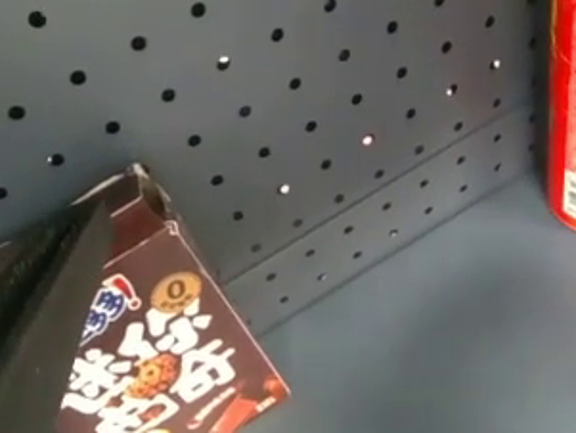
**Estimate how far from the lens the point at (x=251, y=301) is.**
36.2 centimeters or so.

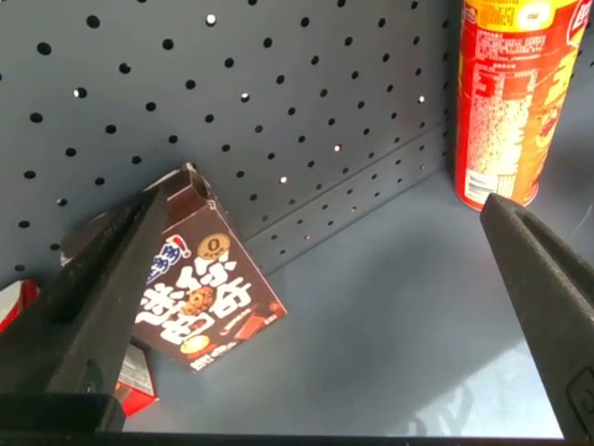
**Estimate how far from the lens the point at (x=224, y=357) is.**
34.4 centimeters or so.

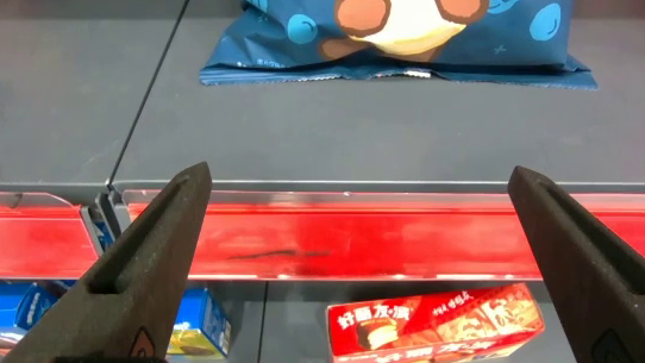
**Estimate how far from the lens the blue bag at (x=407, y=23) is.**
17.9 centimeters or so.

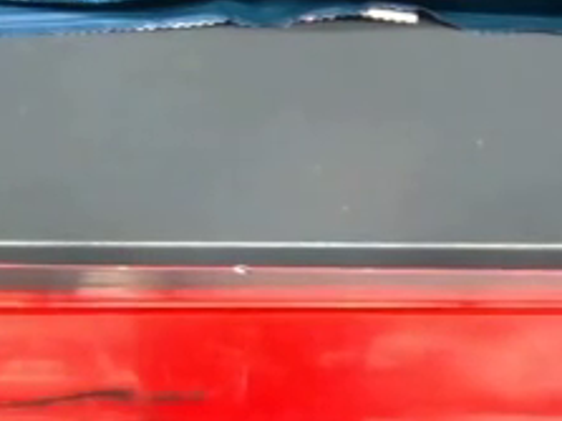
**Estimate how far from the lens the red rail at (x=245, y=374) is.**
17.7 centimeters or so.

